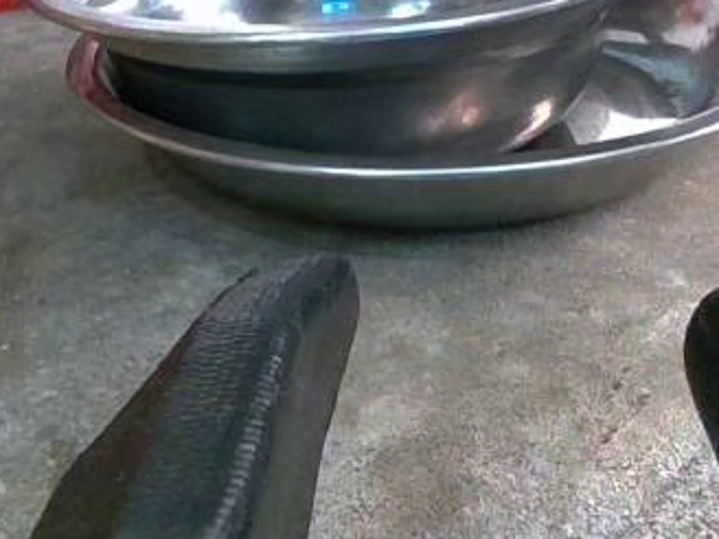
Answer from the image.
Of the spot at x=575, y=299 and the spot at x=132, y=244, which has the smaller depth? The spot at x=575, y=299
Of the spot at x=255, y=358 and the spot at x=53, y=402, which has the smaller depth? The spot at x=255, y=358
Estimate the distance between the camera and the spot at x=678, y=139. 165 mm
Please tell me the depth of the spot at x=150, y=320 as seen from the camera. 181 mm
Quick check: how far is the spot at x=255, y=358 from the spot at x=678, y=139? 119 mm
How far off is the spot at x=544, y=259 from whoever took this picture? 186 mm
